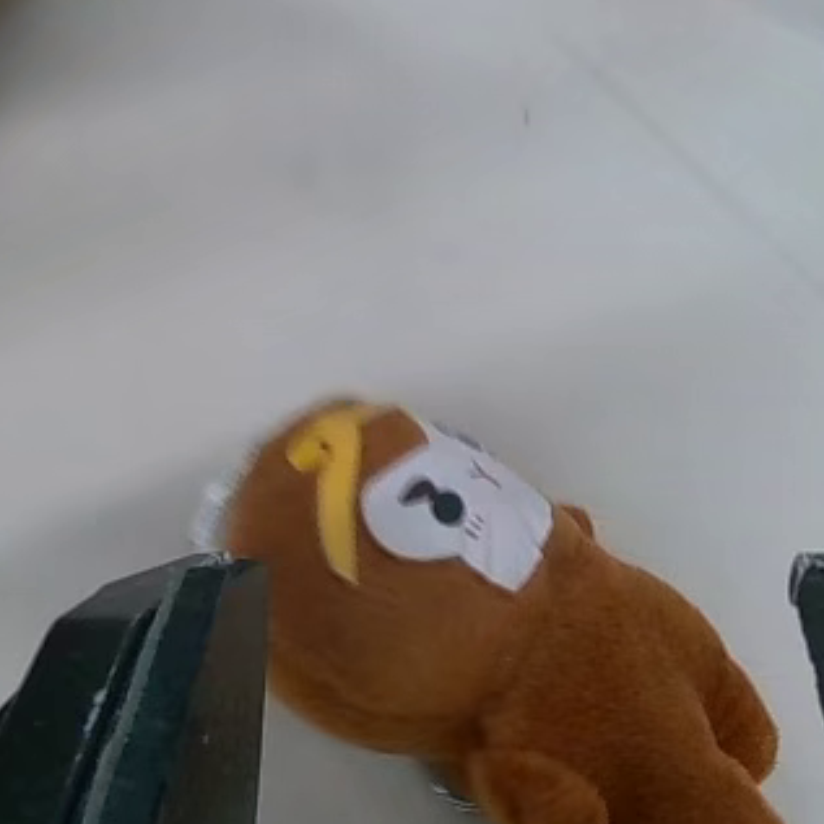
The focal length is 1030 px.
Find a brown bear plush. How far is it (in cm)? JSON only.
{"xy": [508, 653], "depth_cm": 15.3}
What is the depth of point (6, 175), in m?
0.201
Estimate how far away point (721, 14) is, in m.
0.318
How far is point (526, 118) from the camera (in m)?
0.264
